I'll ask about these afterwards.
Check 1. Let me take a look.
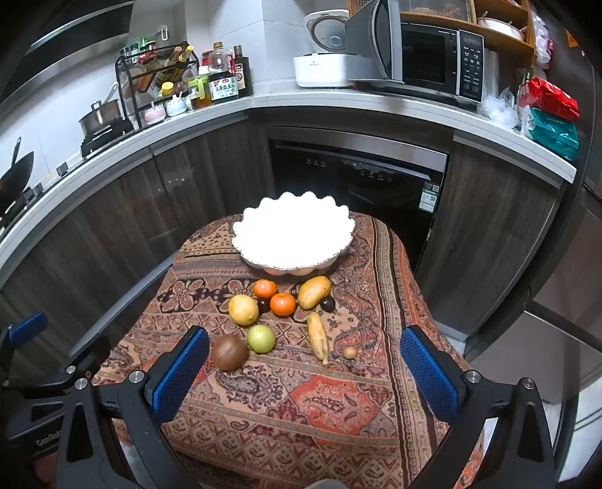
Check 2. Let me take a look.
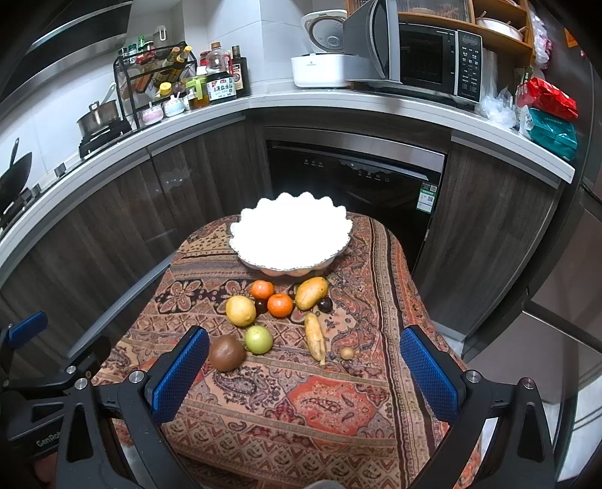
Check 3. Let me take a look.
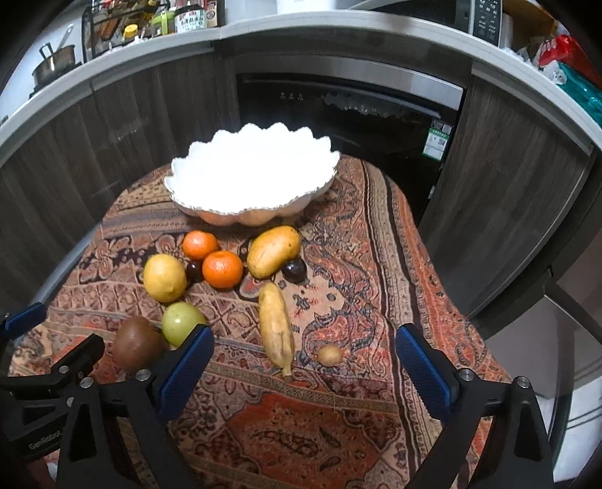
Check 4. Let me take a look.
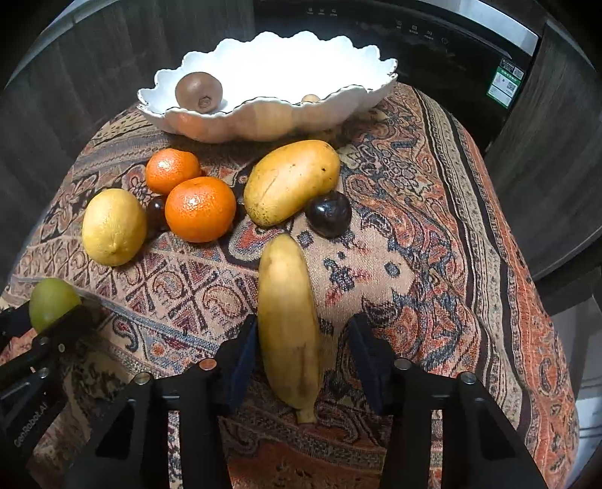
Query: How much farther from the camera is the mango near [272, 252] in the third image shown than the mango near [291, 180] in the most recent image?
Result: 129 mm.
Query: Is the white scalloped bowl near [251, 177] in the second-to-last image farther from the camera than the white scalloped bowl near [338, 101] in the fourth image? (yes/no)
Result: Yes.
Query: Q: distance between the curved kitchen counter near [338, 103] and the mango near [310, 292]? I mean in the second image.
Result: 471 mm.
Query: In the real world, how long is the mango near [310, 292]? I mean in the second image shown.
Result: 75 mm.
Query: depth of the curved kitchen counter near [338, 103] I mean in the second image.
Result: 492 mm.
